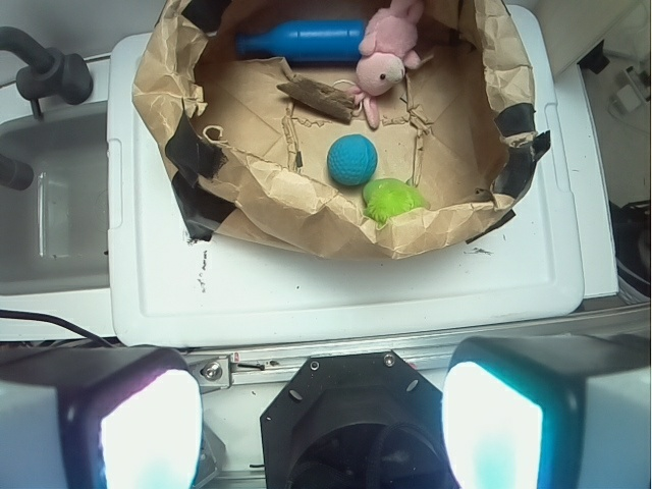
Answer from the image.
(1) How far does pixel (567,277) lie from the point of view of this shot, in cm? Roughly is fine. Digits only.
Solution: 29
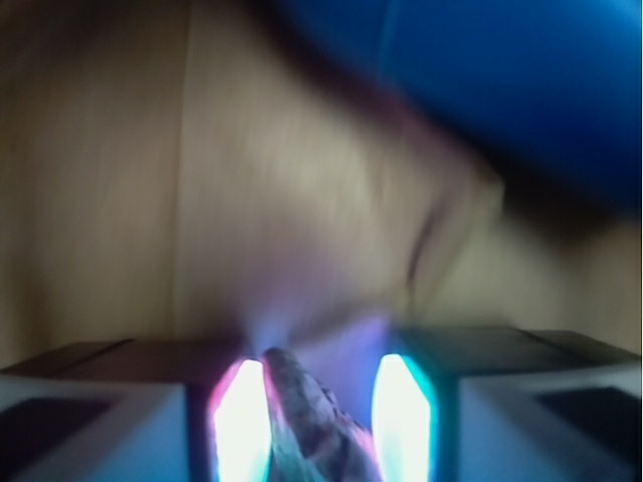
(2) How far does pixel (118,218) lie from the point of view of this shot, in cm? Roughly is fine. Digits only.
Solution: 7
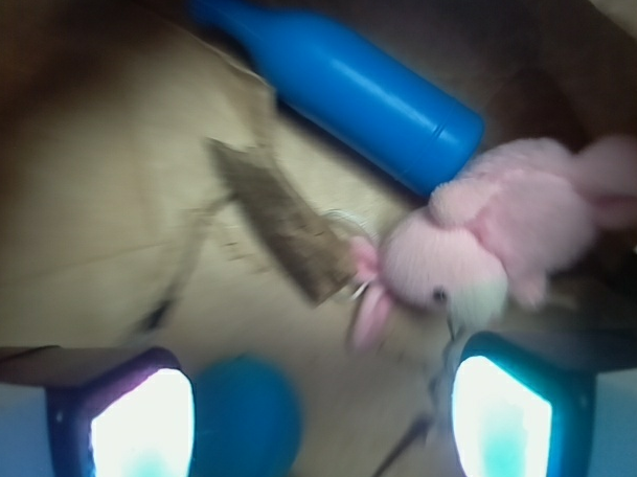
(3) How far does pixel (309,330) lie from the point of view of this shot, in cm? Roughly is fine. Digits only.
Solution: 13
